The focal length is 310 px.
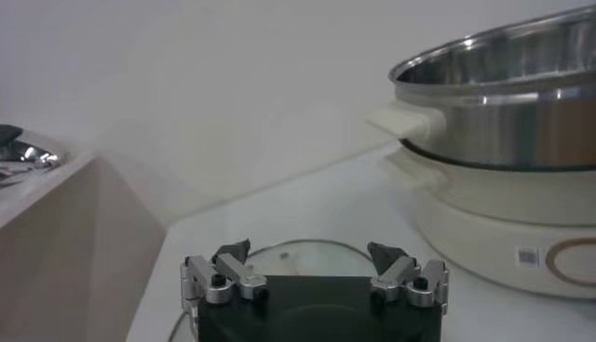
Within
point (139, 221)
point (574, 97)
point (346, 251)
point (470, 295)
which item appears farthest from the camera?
point (139, 221)

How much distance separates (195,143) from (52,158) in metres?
0.245

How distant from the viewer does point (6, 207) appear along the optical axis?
39.7cm

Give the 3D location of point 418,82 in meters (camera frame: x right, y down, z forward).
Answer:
(0.155, -0.117, 0.399)

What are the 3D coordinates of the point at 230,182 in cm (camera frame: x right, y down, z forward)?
(-15.4, 2.3, 67.9)

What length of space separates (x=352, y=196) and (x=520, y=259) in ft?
0.976

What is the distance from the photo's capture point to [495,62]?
41.1 centimetres

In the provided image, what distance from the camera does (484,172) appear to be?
0.855 ft

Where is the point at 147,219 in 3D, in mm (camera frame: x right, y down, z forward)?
(-341, 107, 683)

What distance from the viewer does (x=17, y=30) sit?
1.677ft

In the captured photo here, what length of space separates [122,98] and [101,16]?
14.1 cm

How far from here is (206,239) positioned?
0.572 metres

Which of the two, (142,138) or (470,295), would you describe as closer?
(470,295)

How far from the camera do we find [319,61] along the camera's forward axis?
611 millimetres

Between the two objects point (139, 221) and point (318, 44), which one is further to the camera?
point (139, 221)

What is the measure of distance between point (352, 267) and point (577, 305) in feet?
0.742

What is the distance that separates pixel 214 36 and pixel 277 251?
0.402 metres

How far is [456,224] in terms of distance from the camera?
32.3cm

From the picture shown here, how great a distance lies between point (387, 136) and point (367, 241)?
328mm

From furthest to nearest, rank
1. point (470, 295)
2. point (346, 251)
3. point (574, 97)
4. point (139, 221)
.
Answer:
point (139, 221)
point (346, 251)
point (470, 295)
point (574, 97)

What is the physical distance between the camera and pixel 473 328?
0.965ft

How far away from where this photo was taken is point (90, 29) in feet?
1.728
